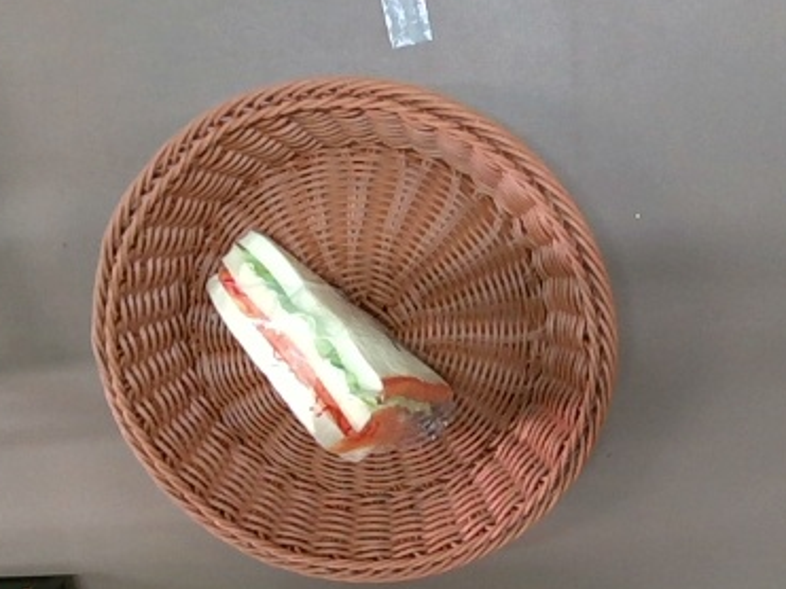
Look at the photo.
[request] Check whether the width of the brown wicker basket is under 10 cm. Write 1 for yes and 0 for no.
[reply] 0
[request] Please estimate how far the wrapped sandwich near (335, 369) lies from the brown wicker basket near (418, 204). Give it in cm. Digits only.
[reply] 12.6
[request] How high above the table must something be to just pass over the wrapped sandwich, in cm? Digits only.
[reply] 12.9
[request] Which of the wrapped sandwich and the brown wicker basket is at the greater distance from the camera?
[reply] brown wicker basket
